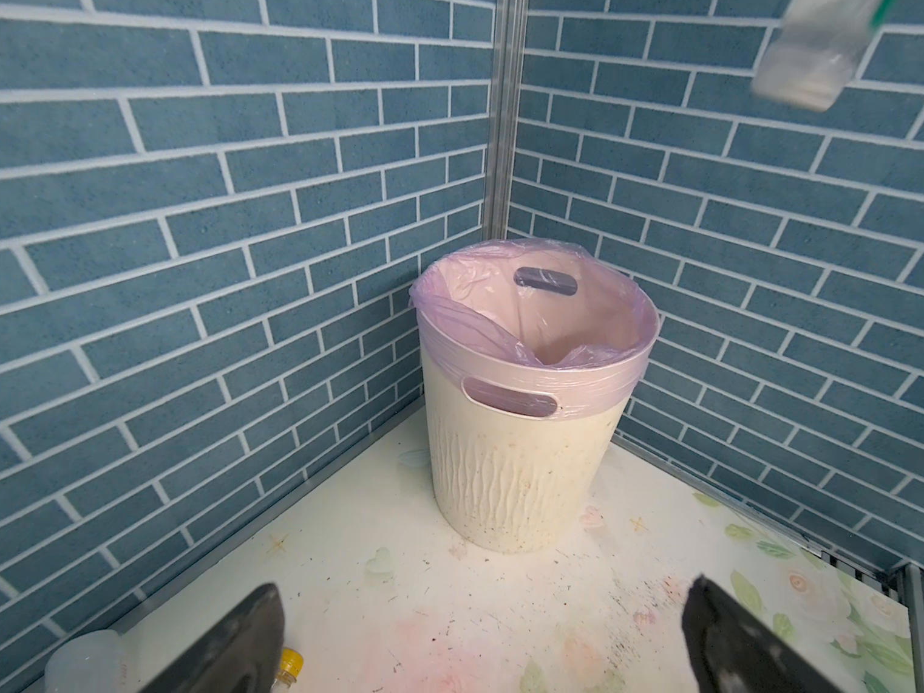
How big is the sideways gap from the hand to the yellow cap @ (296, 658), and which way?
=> 18.9 centimetres left
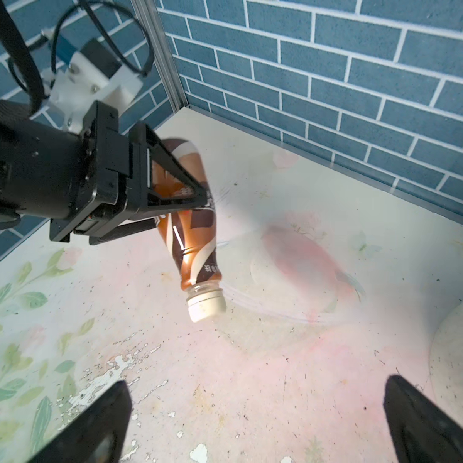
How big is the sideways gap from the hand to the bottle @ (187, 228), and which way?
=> 6.2 centimetres left
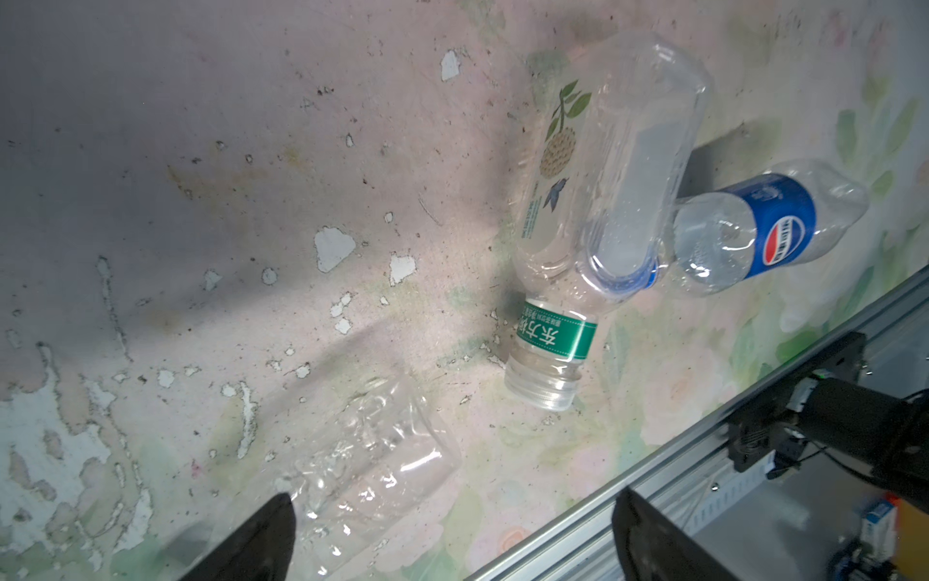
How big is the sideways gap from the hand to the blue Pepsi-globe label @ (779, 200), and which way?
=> 18.5 centimetres right
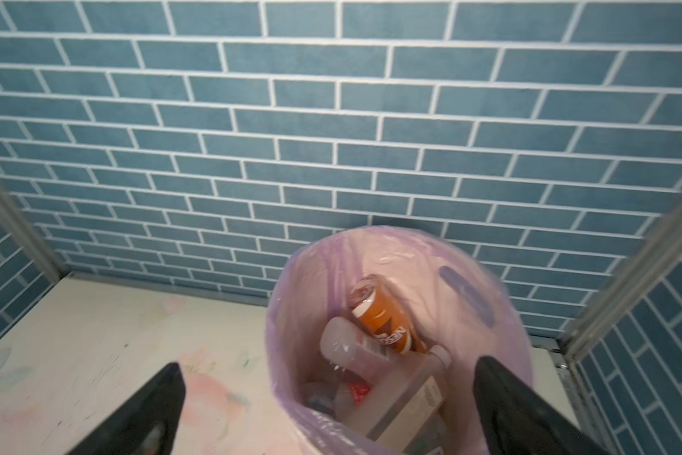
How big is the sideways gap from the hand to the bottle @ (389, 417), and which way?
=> 7.8 centimetres right
